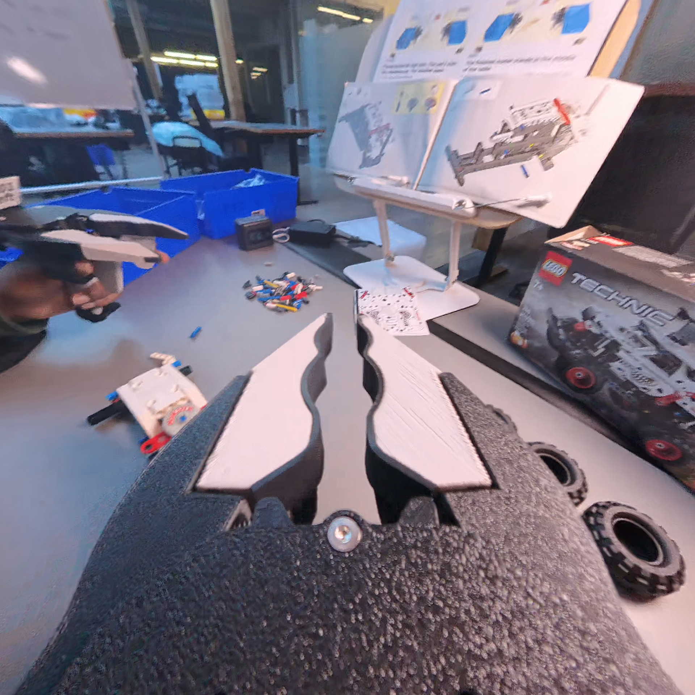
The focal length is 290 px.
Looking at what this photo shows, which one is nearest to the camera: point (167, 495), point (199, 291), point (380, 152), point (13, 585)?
point (167, 495)

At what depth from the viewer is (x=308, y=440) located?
7.3 cm

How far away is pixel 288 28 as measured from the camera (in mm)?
4830

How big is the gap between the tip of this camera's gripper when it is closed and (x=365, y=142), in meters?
0.423

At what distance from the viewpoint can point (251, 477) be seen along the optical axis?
0.065 m

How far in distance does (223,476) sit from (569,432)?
1.148ft

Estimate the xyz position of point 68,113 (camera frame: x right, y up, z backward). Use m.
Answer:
(-2.166, 1.818, -2.262)

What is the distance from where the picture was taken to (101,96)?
1846mm

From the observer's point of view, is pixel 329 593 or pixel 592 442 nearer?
pixel 329 593

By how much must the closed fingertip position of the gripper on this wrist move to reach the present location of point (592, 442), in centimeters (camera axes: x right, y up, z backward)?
(24.3, -10.8, -13.7)

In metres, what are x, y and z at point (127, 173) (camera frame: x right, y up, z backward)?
(-2.233, 1.759, -2.955)

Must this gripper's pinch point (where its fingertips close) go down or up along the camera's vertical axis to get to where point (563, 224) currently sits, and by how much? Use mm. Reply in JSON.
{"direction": "up", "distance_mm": 123}

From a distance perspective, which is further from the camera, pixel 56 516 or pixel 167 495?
pixel 56 516

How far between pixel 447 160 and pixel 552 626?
43.3 cm

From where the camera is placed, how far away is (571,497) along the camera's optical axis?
8.82 inches

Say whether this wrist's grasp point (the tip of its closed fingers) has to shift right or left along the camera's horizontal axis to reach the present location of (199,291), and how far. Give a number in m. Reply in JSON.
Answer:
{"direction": "left", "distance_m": 0.258}

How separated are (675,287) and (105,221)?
549 millimetres

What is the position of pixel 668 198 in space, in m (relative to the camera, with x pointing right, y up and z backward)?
(1.561, 0.726, -1.418)

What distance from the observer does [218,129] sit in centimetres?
305.3

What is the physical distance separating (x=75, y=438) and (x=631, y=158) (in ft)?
7.330

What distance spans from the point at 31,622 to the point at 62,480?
0.332ft

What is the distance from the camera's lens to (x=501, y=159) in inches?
13.01

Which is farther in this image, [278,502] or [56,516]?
[56,516]

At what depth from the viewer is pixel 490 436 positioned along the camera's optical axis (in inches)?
2.96

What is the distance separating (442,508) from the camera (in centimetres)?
6.2

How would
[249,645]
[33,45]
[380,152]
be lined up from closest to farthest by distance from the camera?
[249,645] < [380,152] < [33,45]

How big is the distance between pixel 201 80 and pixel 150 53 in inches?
33.96
